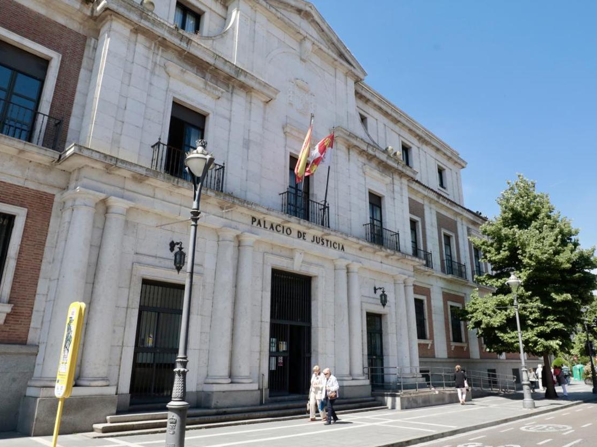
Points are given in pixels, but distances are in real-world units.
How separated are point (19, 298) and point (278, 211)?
7.85m

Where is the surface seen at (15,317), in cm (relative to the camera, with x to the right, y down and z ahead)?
(-641, 213, 959)

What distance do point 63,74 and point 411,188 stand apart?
18.5m

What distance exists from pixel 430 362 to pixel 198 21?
19.2 m

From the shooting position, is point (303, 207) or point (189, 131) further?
point (303, 207)

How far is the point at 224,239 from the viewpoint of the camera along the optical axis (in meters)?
13.2

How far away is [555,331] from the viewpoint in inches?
781

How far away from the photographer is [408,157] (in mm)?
26442

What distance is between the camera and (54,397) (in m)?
8.99

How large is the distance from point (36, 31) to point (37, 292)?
6973 millimetres

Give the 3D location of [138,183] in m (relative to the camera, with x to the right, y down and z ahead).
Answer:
(-4.36, -1.09, 11.55)

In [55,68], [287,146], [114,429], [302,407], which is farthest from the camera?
[287,146]

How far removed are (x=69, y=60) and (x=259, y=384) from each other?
11.0m

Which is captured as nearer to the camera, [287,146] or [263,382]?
[263,382]

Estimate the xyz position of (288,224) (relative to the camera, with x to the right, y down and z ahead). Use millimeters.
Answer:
(-350, 28, 15146)

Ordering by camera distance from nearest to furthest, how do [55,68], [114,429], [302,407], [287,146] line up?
[114,429]
[55,68]
[302,407]
[287,146]

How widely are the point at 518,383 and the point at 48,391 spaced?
95.6 ft

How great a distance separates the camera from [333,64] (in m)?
20.5

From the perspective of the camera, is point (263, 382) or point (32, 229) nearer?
point (32, 229)

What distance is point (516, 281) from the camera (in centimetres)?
1739

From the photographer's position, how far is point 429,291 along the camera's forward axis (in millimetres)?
23758

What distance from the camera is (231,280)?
13001 millimetres

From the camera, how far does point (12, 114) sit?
1065 centimetres
